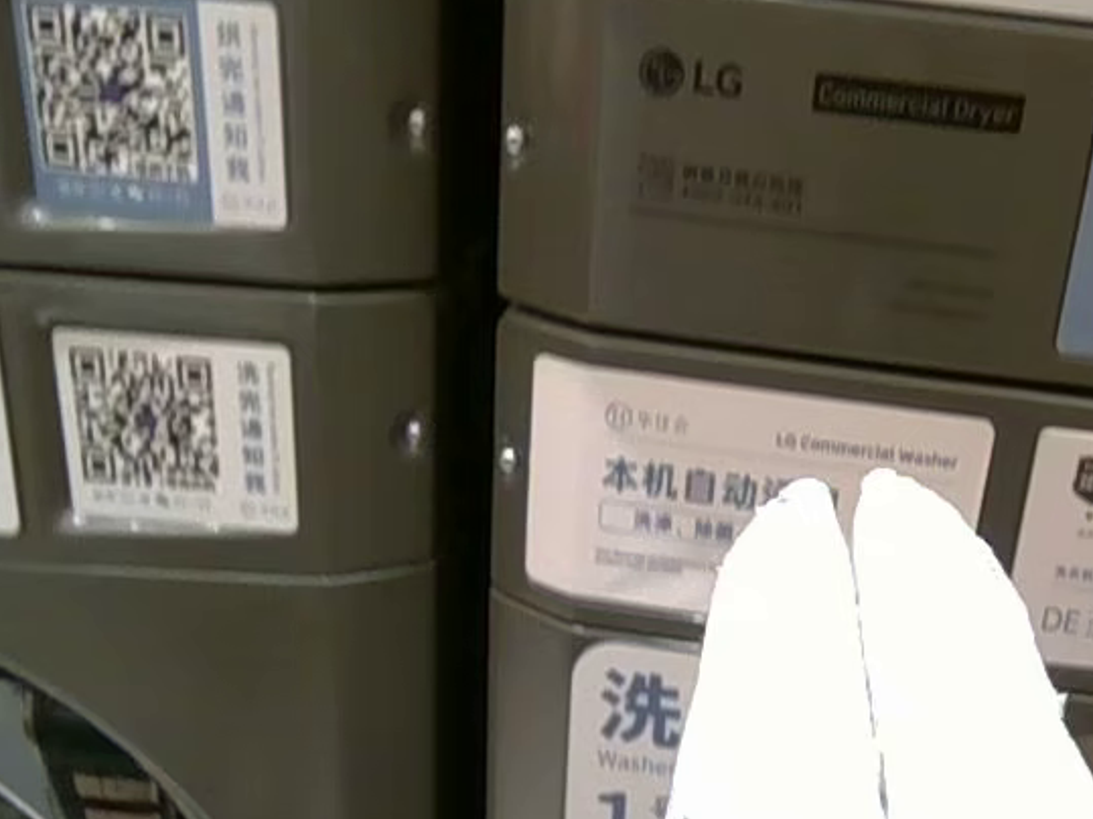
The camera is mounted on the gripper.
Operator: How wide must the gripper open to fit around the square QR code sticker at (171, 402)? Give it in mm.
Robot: around 98 mm
